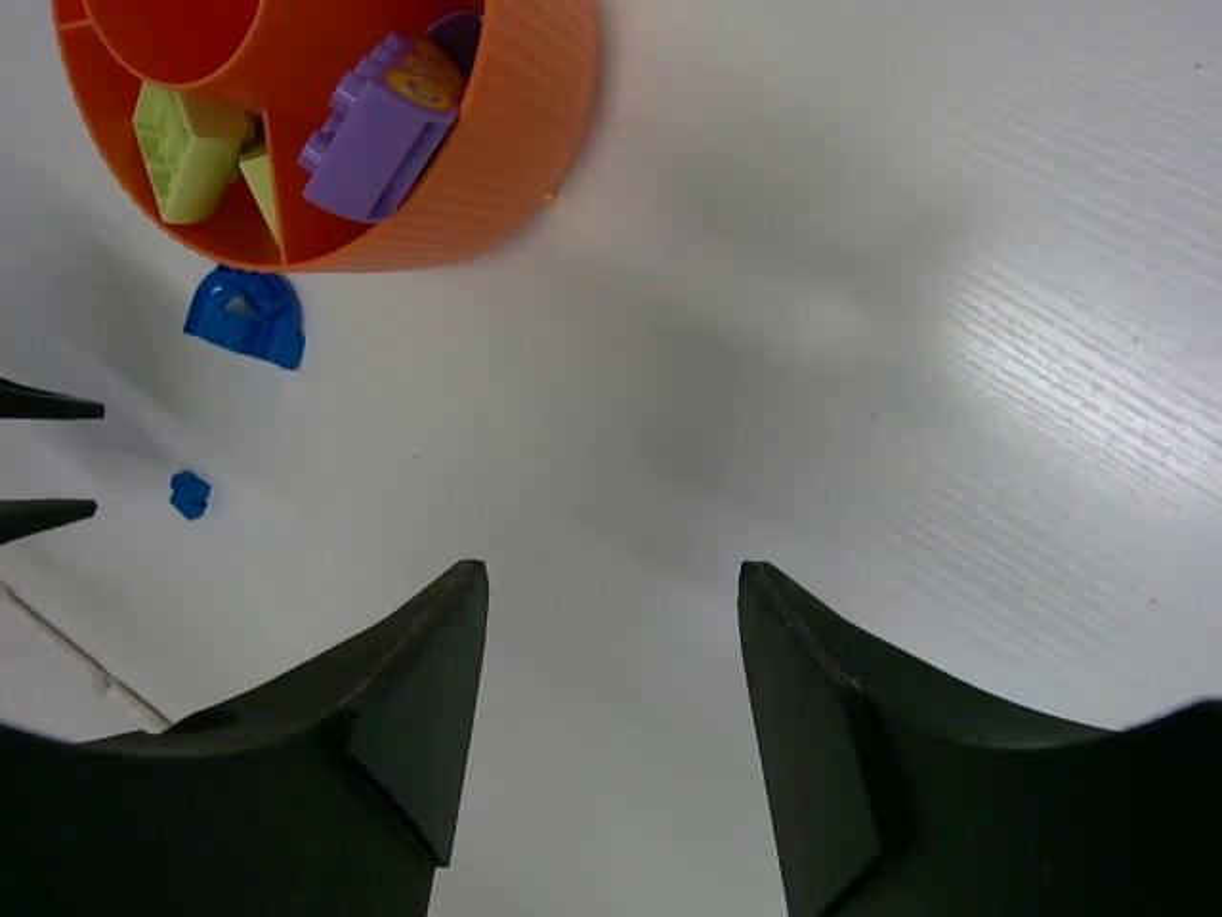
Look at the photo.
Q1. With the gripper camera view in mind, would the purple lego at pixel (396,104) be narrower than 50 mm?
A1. Yes.

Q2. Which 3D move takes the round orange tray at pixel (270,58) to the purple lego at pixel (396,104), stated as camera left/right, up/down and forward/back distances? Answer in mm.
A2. 37 mm to the right; 21 mm down; 20 mm back.

